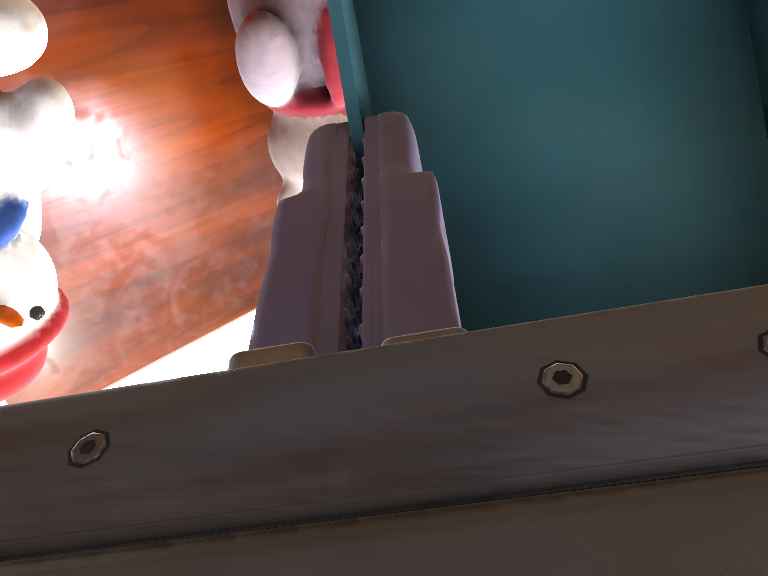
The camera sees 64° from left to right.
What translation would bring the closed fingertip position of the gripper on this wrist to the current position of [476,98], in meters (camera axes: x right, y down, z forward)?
(0.029, -0.018, 0.013)

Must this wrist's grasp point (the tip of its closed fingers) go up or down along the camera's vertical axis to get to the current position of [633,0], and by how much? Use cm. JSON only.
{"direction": "up", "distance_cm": 4.1}

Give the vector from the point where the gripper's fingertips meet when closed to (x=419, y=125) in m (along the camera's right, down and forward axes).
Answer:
(0.014, -0.011, 0.015)

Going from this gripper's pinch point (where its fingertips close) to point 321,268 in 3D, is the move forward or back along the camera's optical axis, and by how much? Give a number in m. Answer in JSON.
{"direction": "back", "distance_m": 0.047}

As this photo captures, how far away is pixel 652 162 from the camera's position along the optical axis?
157mm

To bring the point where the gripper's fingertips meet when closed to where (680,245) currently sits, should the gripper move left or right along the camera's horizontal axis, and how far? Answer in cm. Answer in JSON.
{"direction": "right", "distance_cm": 8.0}

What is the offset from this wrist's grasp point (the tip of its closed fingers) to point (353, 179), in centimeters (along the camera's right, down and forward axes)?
(-0.2, 1.0, -2.2)

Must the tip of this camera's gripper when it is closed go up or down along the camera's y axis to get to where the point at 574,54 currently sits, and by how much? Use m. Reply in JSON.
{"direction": "up", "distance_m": 0.028}

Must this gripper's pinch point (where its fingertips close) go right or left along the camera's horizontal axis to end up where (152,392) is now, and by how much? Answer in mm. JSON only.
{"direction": "left", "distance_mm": 22}

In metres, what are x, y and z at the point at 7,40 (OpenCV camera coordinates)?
(-0.096, -0.063, 0.156)

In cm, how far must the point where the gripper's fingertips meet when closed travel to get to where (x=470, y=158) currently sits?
3.0

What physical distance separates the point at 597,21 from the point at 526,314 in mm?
78

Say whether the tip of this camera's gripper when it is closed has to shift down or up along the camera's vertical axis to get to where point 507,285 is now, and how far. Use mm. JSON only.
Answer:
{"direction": "down", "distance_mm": 32}

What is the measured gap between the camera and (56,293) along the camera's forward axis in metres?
0.227

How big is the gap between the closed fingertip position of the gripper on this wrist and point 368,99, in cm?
2.1

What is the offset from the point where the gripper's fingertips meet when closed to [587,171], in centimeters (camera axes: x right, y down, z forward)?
(5.7, 0.2, 1.0)

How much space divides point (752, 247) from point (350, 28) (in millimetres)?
114

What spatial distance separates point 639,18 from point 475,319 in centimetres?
8.7

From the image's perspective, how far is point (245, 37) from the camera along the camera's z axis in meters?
0.437

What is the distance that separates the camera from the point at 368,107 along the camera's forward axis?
15.8 cm
